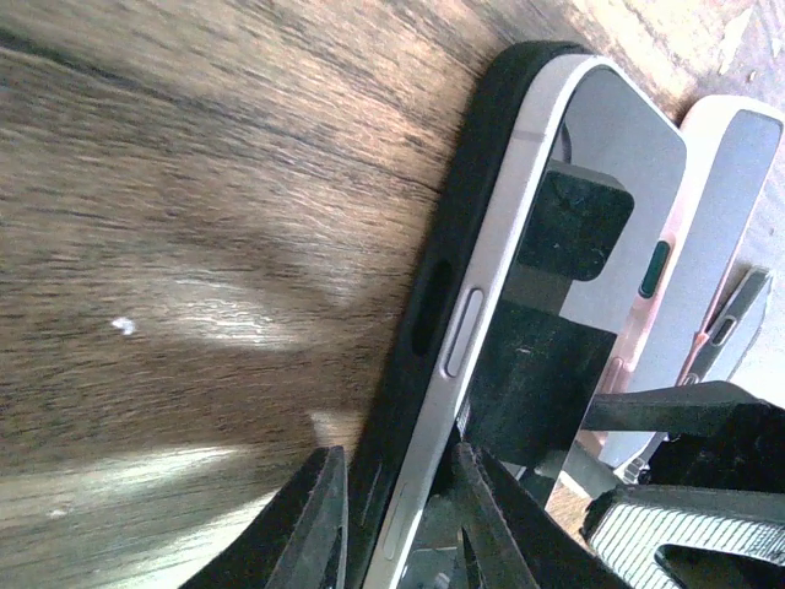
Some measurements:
### In a 180-degree rotated copy of this photo, is the gripper to the left of the phone near (731, 131)?
No.

### A crop window starts centred on the image; to move it farther from the phone near (731, 131), should it slide left or right?
Left.

